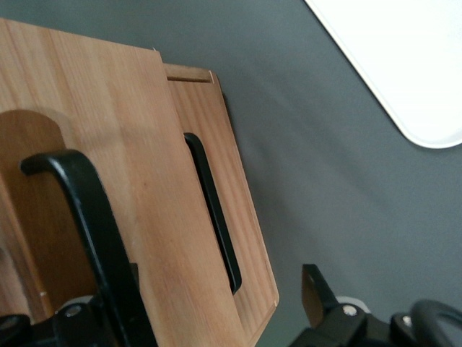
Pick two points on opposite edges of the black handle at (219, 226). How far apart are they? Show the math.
Actual size ~ 15.6 cm
Edges: (191, 133), (238, 288)
Size in pixels = sqrt((238 - 191)**2 + (288 - 133)**2) = 162 px
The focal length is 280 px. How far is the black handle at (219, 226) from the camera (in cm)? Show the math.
Depth = focal length * actual size / size in pixels = 280 * 15.6 / 162 = 27.0 cm
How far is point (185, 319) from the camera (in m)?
0.182
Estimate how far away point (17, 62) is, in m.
0.129
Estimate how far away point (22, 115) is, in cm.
12.6
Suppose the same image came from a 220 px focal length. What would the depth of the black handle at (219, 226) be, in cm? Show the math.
Depth = focal length * actual size / size in pixels = 220 * 15.6 / 162 = 21.2 cm
